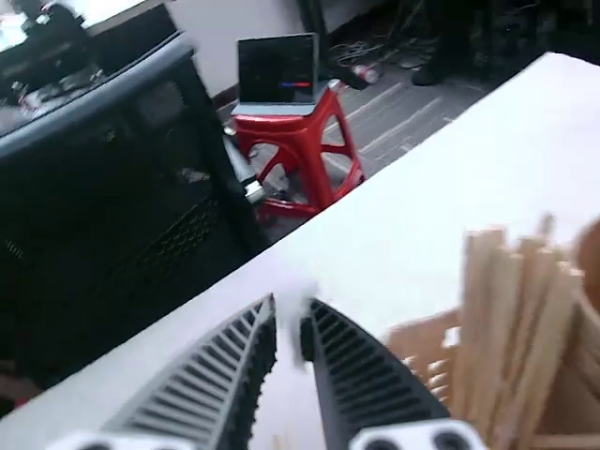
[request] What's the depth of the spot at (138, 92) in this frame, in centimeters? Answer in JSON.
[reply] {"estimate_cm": 37.1}
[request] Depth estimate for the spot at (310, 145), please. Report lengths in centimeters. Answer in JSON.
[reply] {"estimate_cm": 119.1}
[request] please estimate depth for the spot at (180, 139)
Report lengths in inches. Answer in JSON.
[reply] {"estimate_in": 19.6}
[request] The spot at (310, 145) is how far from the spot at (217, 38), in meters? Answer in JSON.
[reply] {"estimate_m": 1.017}
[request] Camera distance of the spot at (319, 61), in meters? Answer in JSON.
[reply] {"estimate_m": 1.195}
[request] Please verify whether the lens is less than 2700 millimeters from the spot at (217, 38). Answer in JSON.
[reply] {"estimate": true}
